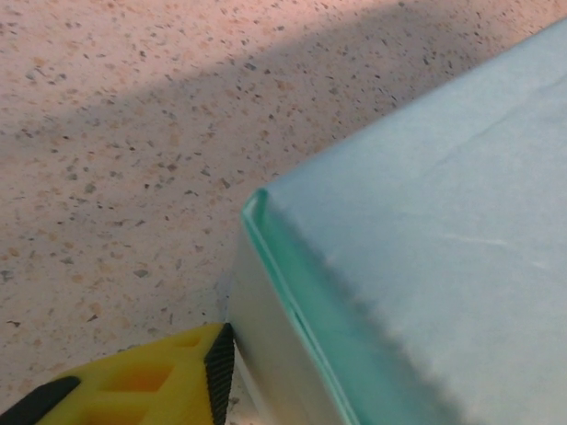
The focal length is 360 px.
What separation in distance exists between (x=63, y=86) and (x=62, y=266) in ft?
0.219

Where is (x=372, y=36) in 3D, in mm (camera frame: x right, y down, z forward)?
(46, -91, 184)

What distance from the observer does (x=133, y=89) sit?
0.140 m

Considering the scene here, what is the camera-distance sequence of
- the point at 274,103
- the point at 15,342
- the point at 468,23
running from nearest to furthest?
the point at 15,342, the point at 274,103, the point at 468,23

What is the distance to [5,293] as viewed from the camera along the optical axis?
4.39 inches

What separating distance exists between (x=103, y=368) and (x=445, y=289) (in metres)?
0.063

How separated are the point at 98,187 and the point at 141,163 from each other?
17 millimetres

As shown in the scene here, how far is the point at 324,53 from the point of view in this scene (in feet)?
0.564

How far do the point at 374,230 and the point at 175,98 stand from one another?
0.373 feet

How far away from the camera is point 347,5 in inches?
7.26

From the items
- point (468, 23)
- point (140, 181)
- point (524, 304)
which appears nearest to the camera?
point (524, 304)

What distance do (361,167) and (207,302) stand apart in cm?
8.5

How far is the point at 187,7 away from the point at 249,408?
16.4cm

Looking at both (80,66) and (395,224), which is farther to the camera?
(80,66)

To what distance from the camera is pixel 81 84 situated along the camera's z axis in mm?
135

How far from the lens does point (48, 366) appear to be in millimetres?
110

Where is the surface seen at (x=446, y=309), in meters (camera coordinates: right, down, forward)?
(0.026, 0.015, 0.056)

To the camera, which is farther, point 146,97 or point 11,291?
point 146,97

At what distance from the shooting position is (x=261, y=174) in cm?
14.6

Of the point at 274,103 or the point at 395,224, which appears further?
the point at 274,103

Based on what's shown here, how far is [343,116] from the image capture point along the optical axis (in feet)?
0.543

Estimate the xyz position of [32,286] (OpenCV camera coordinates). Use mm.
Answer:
(-80, 24, 114)

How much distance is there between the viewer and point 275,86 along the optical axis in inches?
6.27
